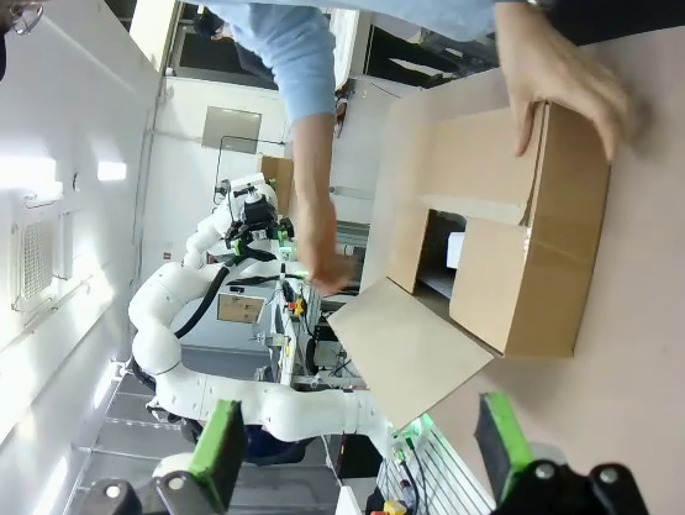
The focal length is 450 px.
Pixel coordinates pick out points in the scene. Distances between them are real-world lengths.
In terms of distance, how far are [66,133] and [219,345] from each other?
326.7 centimetres

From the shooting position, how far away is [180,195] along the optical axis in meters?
4.982

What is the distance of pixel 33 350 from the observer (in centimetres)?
235.9

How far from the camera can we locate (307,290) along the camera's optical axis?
90.57 inches

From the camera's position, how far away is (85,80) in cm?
279.0

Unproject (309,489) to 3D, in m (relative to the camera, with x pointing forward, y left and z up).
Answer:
(3.868, 0.317, -2.221)

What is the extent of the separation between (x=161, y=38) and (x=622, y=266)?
5.409 meters

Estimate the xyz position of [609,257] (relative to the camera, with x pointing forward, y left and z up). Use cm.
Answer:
(40.3, -27.5, 0.2)

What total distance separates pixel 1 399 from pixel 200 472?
270.7 centimetres

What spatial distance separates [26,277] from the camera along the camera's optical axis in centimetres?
226.4

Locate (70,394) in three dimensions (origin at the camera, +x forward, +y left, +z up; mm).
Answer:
(2961, 2154, -1073)

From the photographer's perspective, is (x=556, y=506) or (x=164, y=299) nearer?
(x=556, y=506)

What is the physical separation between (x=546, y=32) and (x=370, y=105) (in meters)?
3.240

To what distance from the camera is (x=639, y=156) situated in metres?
0.366

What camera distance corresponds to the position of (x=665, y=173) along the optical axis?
0.334m

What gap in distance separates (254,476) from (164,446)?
3.448ft

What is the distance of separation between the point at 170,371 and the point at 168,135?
460.3cm

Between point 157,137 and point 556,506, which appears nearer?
point 556,506

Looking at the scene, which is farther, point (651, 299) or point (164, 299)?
point (164, 299)

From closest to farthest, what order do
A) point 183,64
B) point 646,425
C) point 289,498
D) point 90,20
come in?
1. point 646,425
2. point 90,20
3. point 289,498
4. point 183,64

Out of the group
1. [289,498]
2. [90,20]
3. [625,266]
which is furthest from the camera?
[289,498]

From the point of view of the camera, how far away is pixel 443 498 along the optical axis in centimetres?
87.0

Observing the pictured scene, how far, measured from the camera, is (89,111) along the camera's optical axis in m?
2.965
